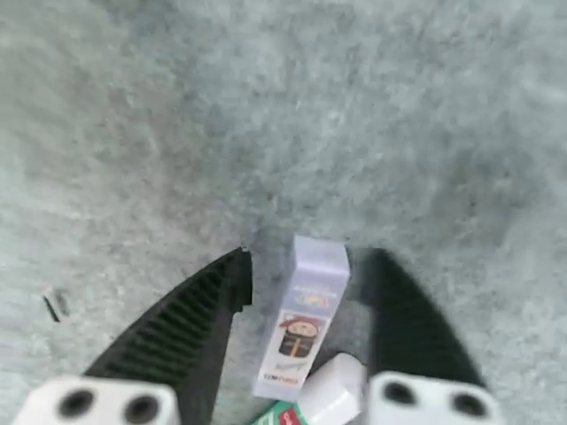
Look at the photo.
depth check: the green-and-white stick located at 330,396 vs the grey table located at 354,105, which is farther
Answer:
The green-and-white stick.
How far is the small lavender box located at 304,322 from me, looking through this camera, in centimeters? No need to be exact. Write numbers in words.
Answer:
Twelve centimetres.
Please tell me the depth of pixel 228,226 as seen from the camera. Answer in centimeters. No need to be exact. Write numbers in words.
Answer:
Twelve centimetres.
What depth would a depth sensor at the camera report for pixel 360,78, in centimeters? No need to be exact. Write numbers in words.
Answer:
Ten centimetres.
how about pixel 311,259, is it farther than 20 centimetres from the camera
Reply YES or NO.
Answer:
NO.
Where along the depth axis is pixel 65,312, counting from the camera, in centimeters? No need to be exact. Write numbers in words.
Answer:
Fourteen centimetres.
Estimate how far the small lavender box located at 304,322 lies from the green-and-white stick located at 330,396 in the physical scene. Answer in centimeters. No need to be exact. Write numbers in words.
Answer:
Four centimetres.
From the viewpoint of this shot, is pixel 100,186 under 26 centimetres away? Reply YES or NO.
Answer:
YES.
